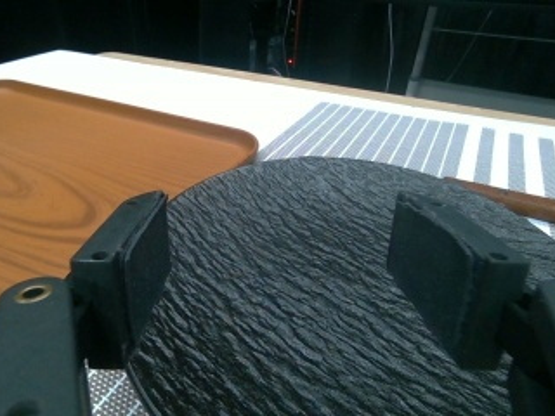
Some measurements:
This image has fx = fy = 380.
Prompt: Estimate the true distance between the spot at <179, 267> and the spot at <495, 35>. (in m)
Response: 1.758

Prompt: How far back from the lens is the spot at <2, 311>? (in m)
Response: 0.060

Prompt: From the spot at <536, 39>, how far is the spot at <94, 65>? (in m)
Response: 1.605

